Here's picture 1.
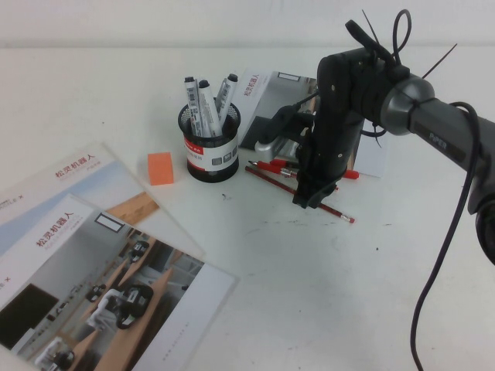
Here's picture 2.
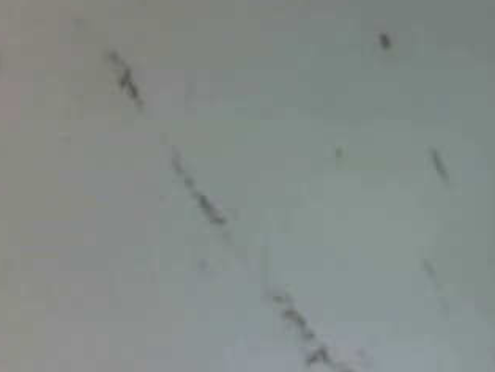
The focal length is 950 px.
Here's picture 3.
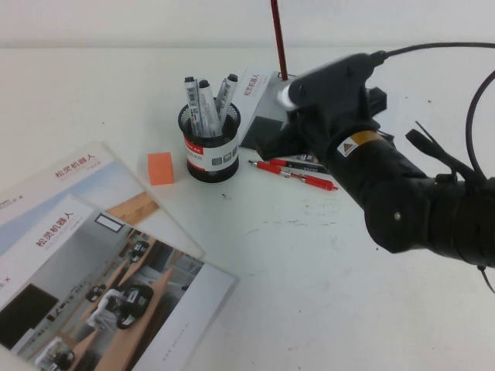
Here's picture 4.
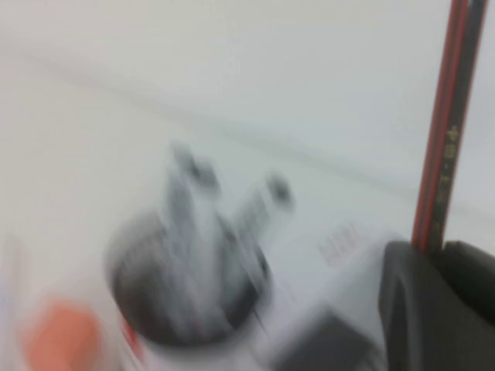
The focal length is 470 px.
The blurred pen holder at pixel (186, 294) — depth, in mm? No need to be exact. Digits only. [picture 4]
279
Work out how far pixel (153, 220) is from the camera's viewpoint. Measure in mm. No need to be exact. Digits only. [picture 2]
126
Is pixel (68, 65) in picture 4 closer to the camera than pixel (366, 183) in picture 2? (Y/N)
N
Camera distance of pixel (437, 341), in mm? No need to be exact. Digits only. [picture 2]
126
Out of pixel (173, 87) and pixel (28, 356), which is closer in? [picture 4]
pixel (28, 356)
